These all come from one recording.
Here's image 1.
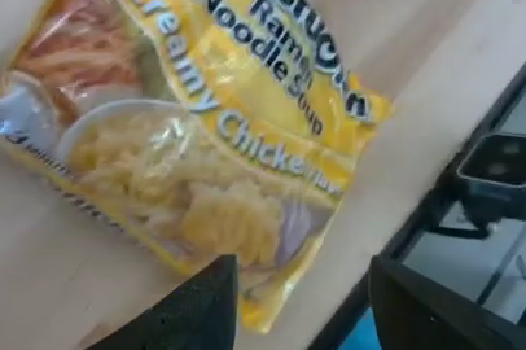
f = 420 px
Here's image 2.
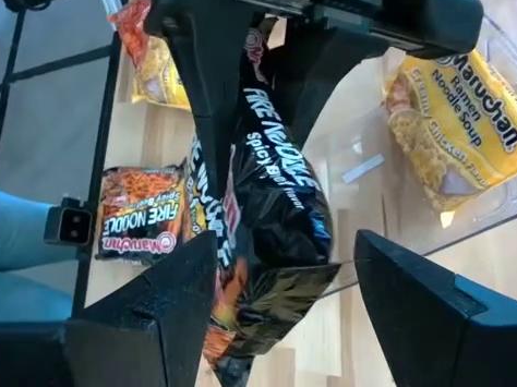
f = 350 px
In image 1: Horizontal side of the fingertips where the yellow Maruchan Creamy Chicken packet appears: left
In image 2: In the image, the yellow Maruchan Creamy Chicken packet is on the right.
